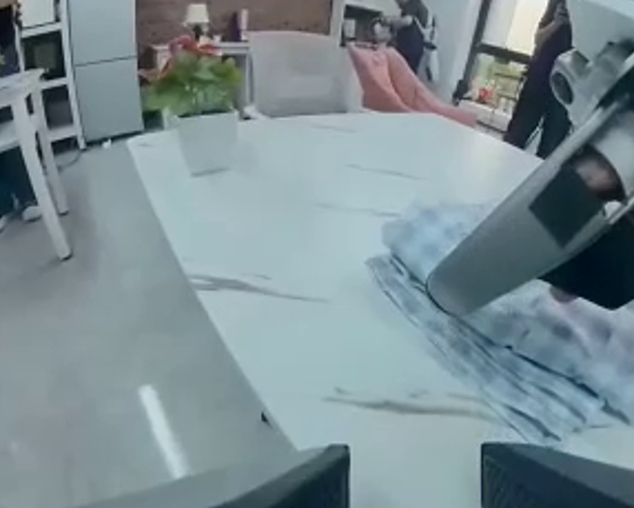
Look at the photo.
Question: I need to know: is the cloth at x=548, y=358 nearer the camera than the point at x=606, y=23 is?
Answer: nope

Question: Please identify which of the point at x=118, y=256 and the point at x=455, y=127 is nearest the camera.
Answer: point at x=455, y=127

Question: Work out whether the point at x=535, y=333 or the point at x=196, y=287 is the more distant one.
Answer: point at x=196, y=287

